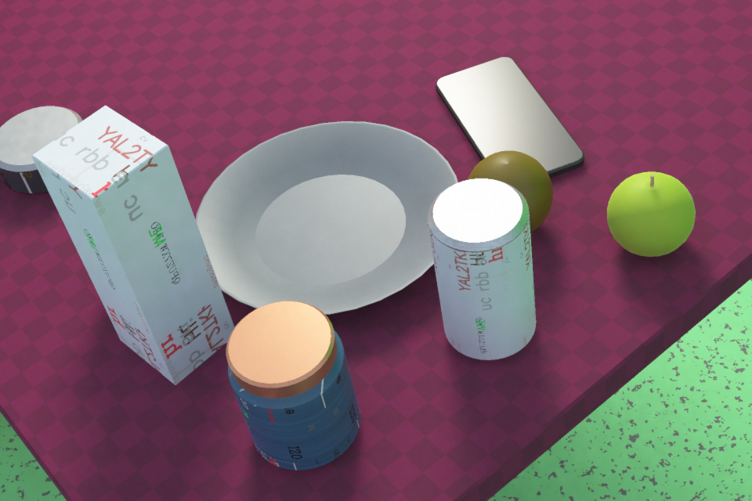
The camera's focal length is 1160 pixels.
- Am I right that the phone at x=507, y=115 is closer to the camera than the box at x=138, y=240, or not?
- No
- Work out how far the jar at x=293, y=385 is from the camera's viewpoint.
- 709 mm
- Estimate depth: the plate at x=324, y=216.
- 935 mm
